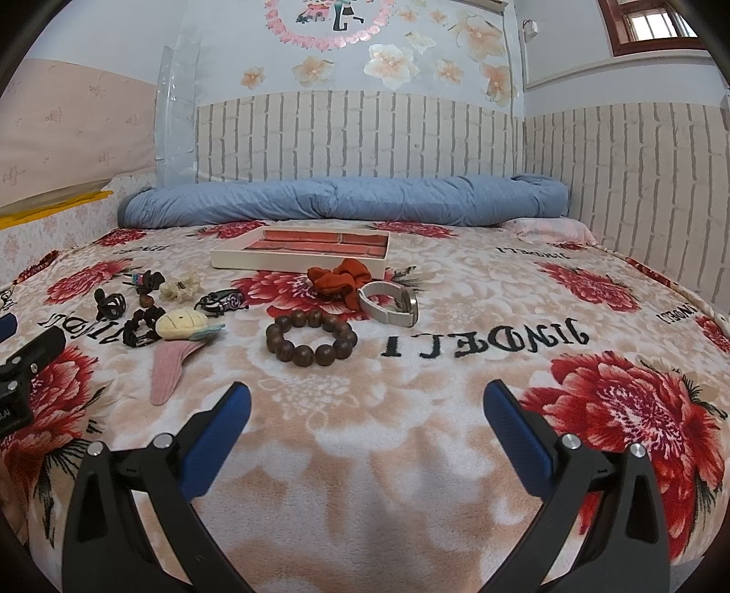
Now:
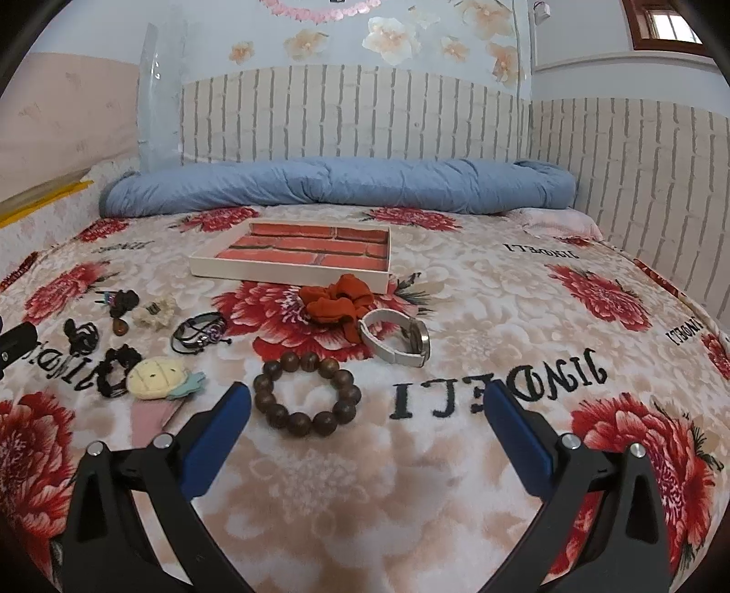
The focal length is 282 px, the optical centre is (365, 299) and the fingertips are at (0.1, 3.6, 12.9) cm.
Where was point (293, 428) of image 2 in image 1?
[297, 359]
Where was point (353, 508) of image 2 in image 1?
[344, 411]
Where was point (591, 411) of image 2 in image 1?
[572, 360]
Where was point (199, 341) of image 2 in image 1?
[220, 306]
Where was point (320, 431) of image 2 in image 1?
[320, 362]
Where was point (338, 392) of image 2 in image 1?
[338, 337]
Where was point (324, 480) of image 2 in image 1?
[320, 390]
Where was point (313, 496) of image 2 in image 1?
[310, 400]
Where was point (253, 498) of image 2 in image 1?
[258, 402]
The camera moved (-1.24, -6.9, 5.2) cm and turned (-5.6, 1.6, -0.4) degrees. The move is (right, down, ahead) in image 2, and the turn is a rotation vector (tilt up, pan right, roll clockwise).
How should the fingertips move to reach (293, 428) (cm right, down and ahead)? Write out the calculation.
Match in image 1: (297, 359)
Lens distortion: too large to triangulate
Estimated depth ≈ 19.0 cm
Right of the camera ≈ -5.4 cm
Down from the camera ≈ 9.7 cm
Offset = (right, down, depth) - fingertips = (-5.4, 9.7, 19.0) - (0.1, 3.6, 12.9) = (-5.5, 6.1, 6.1) cm
Would closing now pinch that exact spot? no
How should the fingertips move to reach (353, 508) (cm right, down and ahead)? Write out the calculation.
Match in image 1: (344, 411)
Lens distortion: too large to triangulate
Estimated depth ≈ 13.8 cm
Right of the camera ≈ -0.8 cm
Down from the camera ≈ 12.9 cm
Offset = (right, down, depth) - fingertips = (-0.8, 12.9, 13.8) - (0.1, 3.6, 12.9) = (-0.9, 9.3, 0.9) cm
Would closing now pinch that exact spot? no
